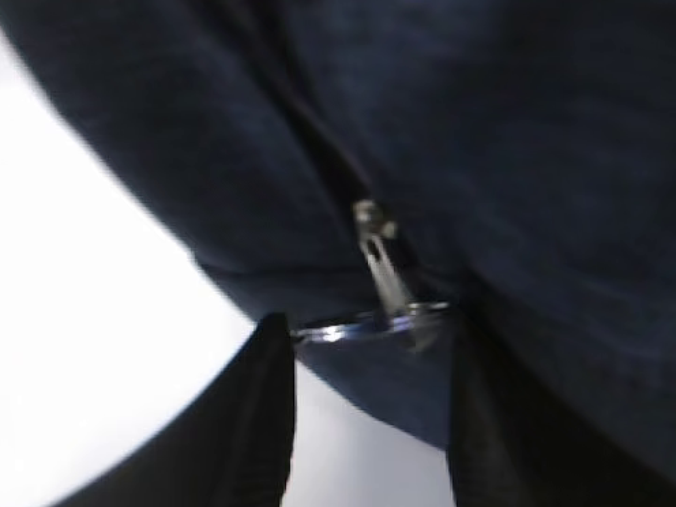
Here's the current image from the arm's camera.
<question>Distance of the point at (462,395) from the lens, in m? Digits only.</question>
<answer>0.102</answer>
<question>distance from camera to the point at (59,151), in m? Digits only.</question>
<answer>0.381</answer>
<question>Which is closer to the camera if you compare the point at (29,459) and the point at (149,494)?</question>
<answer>point at (149,494)</answer>
